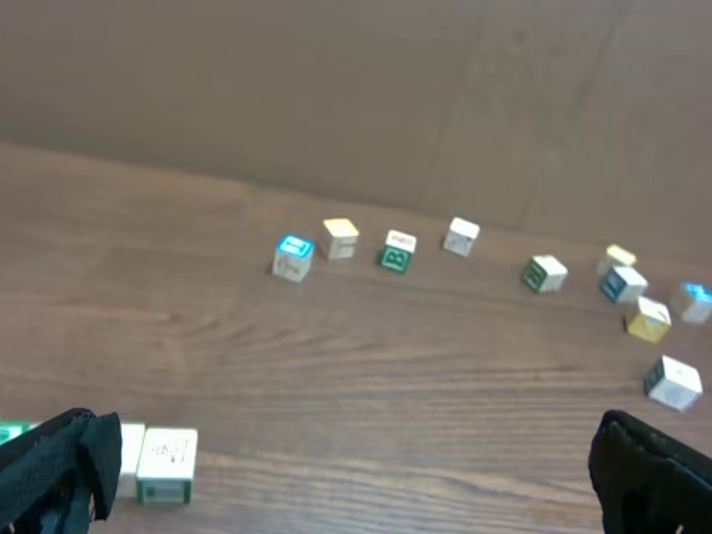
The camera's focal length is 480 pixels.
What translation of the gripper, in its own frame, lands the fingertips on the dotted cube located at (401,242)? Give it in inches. right by 3, down by 5 and forward by 16
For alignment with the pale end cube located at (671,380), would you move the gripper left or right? right
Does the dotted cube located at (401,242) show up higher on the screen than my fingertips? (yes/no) yes
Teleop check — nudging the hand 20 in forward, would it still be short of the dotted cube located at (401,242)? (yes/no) no
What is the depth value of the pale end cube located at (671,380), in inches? 16
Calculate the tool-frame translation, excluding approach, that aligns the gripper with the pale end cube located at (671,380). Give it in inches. right by 12 and down by 8
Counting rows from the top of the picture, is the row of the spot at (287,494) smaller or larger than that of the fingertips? larger
